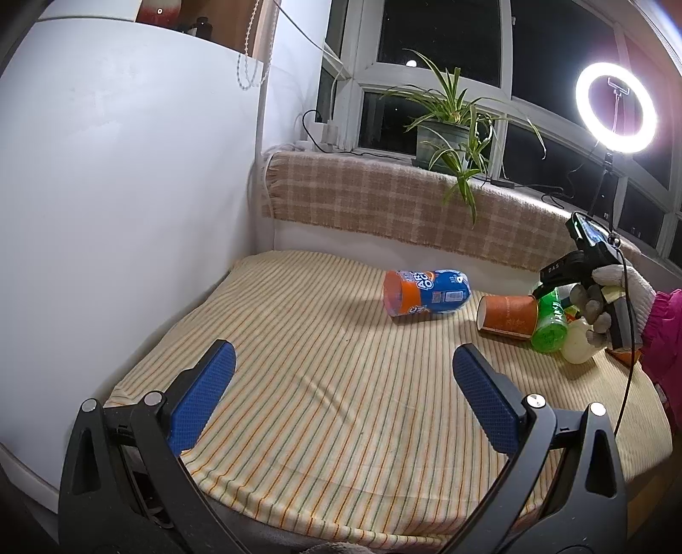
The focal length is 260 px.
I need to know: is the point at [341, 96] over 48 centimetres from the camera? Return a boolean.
True
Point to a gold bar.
I don't see any gold bar in this image.
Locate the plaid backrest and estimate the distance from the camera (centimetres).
[383, 200], 46.6 centimetres
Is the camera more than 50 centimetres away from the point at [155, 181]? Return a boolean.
False
